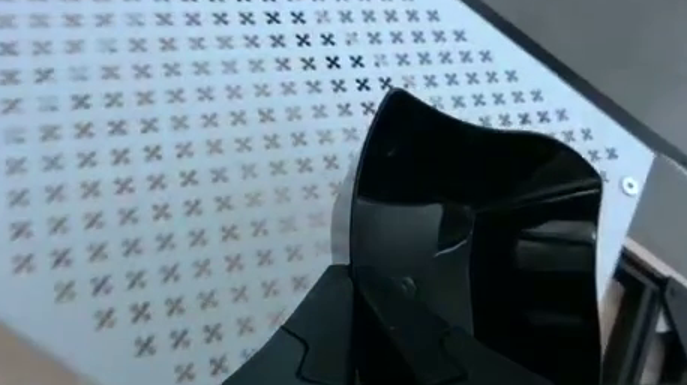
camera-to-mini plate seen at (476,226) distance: 14.8 cm.
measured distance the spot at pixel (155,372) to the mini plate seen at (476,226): 11.4 cm.
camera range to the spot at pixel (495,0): 169.5 cm.
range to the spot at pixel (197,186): 18.0 cm.
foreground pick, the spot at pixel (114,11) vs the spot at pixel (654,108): The spot at pixel (114,11).
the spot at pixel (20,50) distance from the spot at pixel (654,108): 201.6 cm.
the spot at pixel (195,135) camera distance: 18.5 cm.
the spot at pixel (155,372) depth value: 15.7 cm.
